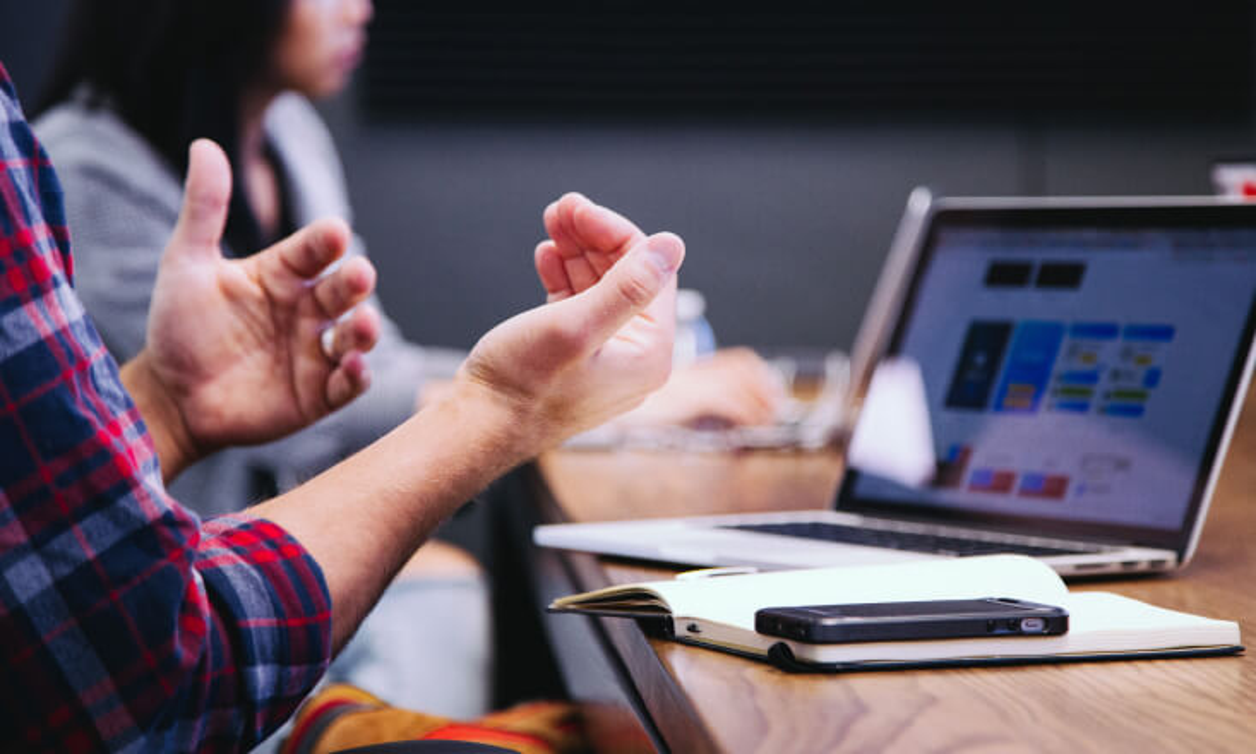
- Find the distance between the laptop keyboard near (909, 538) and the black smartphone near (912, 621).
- That's roughly 23.1 centimeters.
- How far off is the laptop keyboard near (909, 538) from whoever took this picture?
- It's about 98.0 centimeters away.
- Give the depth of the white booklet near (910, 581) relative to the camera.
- It's 79.7 centimeters away.
